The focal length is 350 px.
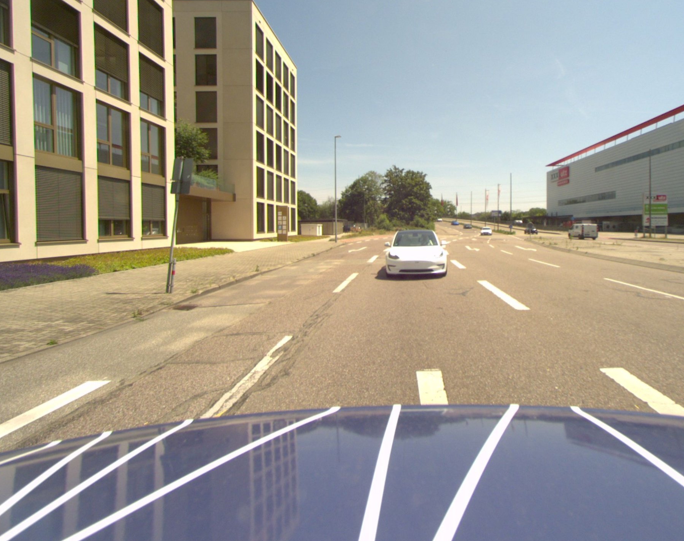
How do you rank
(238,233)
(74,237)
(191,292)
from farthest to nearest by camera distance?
1. (238,233)
2. (74,237)
3. (191,292)

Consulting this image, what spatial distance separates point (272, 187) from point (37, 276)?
29012 millimetres

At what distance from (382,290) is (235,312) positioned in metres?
3.63

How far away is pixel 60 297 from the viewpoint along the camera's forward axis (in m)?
10.2

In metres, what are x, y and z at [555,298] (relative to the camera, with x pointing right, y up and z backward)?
(4.75, -0.64, -7.11)

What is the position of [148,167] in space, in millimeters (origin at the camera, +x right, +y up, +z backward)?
(-10618, 5890, -21087)

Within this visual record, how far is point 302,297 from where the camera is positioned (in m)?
9.11

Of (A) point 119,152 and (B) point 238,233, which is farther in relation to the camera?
(B) point 238,233

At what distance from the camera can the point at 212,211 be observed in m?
35.2

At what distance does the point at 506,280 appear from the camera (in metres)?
9.53

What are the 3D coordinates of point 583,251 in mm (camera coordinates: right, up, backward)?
(13276, 973, -17114)

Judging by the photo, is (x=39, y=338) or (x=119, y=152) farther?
(x=119, y=152)

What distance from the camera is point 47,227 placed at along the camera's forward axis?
15910 millimetres

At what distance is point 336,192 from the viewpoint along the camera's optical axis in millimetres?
32976

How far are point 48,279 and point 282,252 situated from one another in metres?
13.0

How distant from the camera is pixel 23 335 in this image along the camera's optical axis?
23.3 ft

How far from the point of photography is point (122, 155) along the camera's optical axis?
23.3m

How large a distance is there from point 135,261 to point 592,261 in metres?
19.6

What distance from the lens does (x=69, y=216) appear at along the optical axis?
16.7 m

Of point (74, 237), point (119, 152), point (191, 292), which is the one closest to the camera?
point (191, 292)

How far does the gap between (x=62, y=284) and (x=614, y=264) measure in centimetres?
1885

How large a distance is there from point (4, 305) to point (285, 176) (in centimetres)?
3524

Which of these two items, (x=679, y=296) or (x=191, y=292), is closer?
(x=679, y=296)
